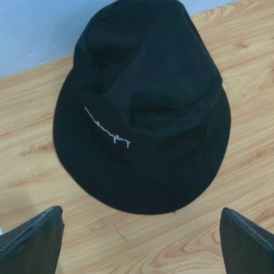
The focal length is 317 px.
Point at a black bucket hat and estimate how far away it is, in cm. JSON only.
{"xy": [141, 110], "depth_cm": 30.5}
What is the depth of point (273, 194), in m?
0.404
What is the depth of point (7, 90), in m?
0.447
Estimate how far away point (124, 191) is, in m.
0.381
